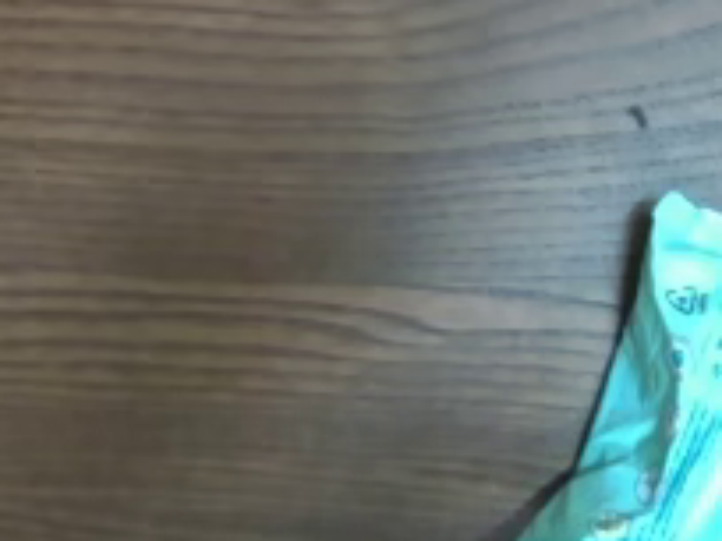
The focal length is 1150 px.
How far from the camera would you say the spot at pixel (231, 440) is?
~35.8 centimeters

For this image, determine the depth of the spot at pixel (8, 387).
~36.5 centimeters

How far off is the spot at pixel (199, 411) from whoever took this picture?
~35.9 centimeters

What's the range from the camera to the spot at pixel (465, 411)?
~35.1 centimeters

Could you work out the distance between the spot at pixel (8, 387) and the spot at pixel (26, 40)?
~10.5 centimeters

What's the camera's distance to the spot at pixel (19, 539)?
~36.4 centimeters

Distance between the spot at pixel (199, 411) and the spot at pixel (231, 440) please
~1.3 centimeters

